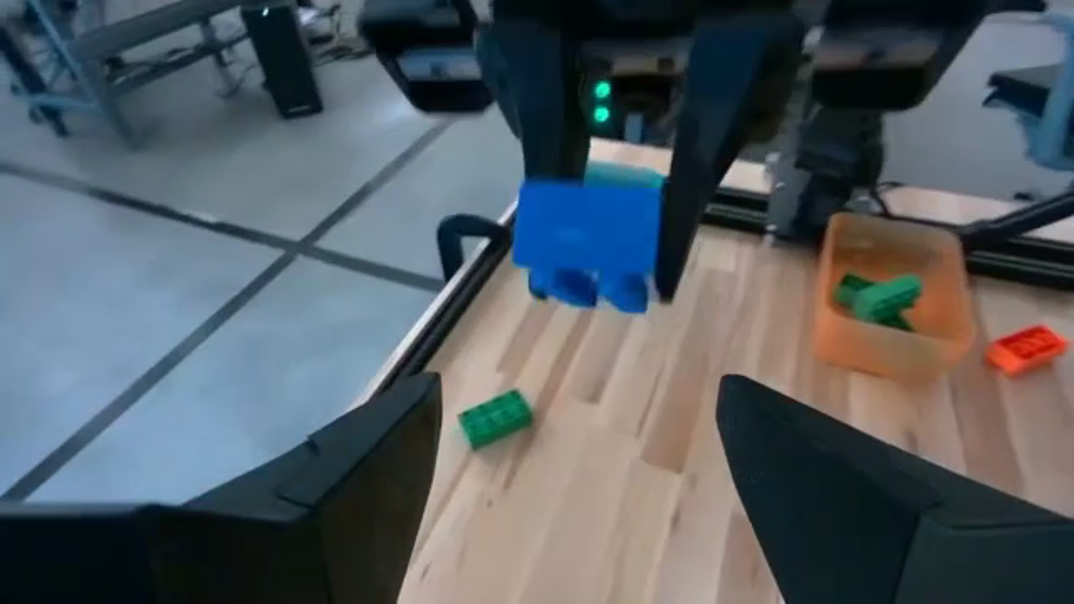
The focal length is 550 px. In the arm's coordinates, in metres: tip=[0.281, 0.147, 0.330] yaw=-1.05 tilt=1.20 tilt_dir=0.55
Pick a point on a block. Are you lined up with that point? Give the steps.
Block: at (500, 416)
Where the gripper would land if lowered straight down: below the image
Gap right in the image ≈ -0.068 m
Gap up in the image ≈ 0.241 m
Image right, in the arm's axes = (cos(yaw), sin(yaw)) = (cos(-1.05), sin(-1.05)) = (0.498, -0.867)
Image up, in the arm's axes = (-sin(yaw), cos(yaw)) = (0.867, 0.498)
Move = gap right * image right + gap up * image up = -0.068 * (0.498, -0.867) + 0.241 * (0.867, 0.498) = (0.175, 0.179) m
New position = tip + move = (0.281, 0.147) + (0.175, 0.179) = (0.456, 0.326) m
Length of the move = sqrt(0.175^2 + 0.179^2) = 0.250 m
Lined up (within 0.02 m)? 0.250 >= 0.02, so no
